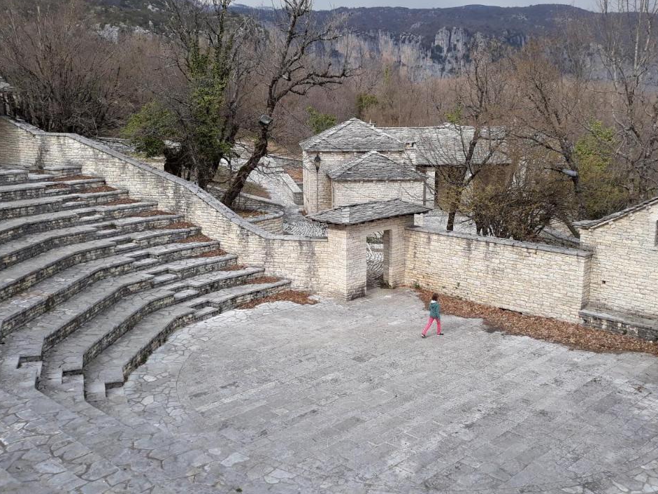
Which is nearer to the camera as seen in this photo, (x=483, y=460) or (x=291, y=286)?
(x=483, y=460)

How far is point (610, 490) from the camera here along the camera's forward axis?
20.7 feet

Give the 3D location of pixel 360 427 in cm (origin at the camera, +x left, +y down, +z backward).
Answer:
(-43, 242, -772)

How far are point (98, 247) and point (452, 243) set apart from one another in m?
8.00

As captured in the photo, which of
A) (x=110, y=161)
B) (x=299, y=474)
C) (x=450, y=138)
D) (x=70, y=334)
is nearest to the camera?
(x=299, y=474)

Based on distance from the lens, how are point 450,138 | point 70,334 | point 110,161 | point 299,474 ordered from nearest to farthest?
point 299,474 → point 70,334 → point 110,161 → point 450,138

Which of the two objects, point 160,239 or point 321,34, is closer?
point 160,239

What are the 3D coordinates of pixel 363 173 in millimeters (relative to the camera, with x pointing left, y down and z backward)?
(-1257, -2637, -20425)

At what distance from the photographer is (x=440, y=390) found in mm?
8867

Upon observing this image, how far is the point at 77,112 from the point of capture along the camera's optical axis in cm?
1947

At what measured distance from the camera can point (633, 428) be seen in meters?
7.65

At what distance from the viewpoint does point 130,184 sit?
1621 centimetres

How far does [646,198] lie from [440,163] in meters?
9.54

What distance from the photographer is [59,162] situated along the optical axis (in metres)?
16.8

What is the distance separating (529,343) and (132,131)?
12.8 metres

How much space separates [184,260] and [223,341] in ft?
12.5

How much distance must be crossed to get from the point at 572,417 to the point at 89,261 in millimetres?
9914

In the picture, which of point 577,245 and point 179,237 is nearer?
point 179,237

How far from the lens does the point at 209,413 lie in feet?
26.6

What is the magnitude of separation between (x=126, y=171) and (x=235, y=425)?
10.5m

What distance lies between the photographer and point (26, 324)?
9.40 metres

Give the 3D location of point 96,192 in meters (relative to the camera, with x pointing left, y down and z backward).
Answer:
(6.25, -1.48, -15.81)

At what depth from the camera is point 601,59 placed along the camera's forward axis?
66.3 ft
